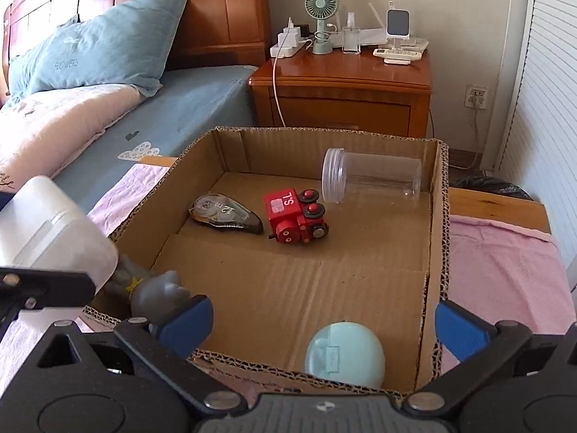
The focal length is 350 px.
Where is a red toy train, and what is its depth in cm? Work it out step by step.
Position in the image: (298, 218)
Opposite edges: (268, 221), (324, 211)
Size in the image = √((324 − 268)² + (221 − 211)²) = 57 px
True size ≈ 4.9 cm
Depth = focal length × true size / size in the image = 350 × 4.9 / 57 = 30.1 cm
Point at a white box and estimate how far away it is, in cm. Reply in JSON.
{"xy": [49, 237], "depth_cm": 11.9}
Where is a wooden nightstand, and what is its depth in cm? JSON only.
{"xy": [342, 87], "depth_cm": 81.3}
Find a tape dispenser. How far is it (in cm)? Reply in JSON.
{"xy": [225, 213], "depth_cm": 32.7}
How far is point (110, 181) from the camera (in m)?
0.587
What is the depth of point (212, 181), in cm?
38.0
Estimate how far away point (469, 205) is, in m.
0.351
